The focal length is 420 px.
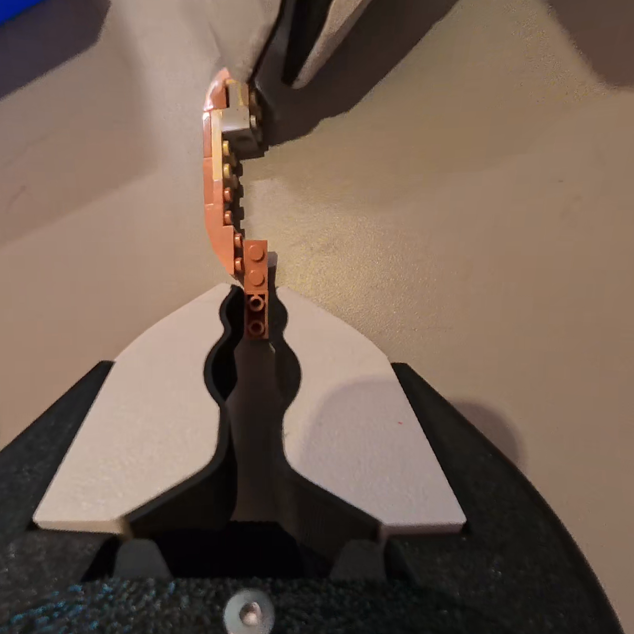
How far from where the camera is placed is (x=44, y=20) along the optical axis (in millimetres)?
165

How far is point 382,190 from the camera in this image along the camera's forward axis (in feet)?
0.488

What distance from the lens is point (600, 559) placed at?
132 mm

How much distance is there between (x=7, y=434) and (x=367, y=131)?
0.175m

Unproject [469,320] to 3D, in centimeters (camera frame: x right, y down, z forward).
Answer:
(4.6, 0.1, 14.2)

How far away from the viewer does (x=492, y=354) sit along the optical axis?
141 millimetres

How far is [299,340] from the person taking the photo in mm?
101

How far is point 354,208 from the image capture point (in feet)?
0.488

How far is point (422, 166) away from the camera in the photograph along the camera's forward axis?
0.488ft

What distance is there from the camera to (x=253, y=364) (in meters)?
0.144

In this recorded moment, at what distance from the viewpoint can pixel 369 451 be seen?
75 mm

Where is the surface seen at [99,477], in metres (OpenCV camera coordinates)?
(-0.036, 0.026, 0.063)

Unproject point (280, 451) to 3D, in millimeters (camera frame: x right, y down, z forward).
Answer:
(-13, 45, 140)
